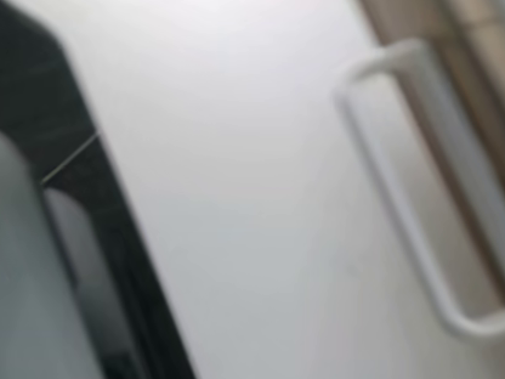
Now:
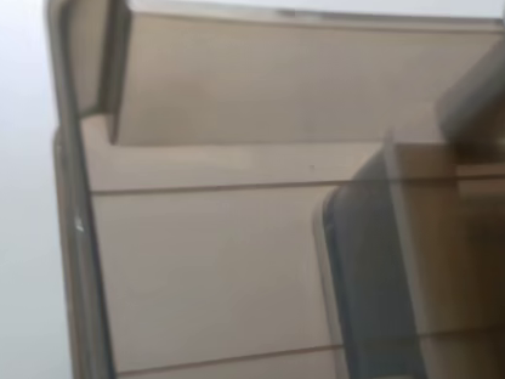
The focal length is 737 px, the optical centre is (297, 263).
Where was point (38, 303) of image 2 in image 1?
[326, 79]
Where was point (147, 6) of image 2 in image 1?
out of view
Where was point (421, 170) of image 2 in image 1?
out of view
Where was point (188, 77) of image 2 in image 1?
out of view
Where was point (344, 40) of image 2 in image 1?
out of view
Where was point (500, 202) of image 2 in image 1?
out of view
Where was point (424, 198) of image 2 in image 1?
out of view
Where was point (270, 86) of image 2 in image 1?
out of view
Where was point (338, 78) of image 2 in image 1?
out of view
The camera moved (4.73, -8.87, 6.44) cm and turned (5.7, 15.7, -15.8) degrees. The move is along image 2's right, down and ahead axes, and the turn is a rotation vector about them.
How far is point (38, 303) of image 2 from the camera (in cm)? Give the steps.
Match in image 1: (326, 79)
Lens distortion: small
Without the rotation = (326, 79) rotated by (-5.7, -15.7, 15.8) degrees = (164, 139)
Disparity in y = 139 - 303 = -164 px
Pixels from centre = 139 - 263 = -124 px
Depth = (focal length * move down - pixels from centre * move ahead) / disparity = (737 * (-8.87) - (-124) * 6.44) / (-164) = (-6537.19 - (-798.56)) / (-164) = -5738.63 / (-164) = 35.0 cm
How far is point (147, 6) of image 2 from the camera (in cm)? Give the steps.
Match in image 1: out of view, so can't triangulate
Depth ≈ 21.4 cm
